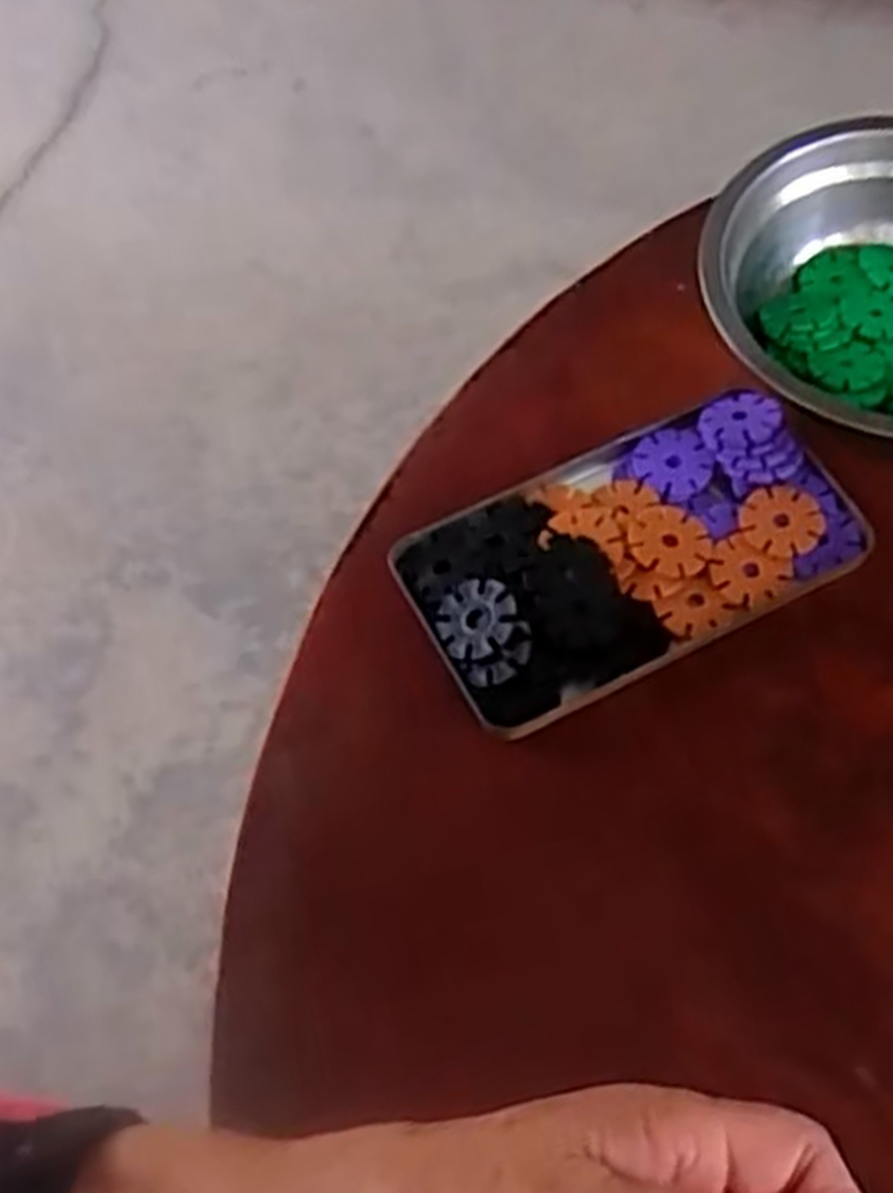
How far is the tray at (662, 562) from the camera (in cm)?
41.5
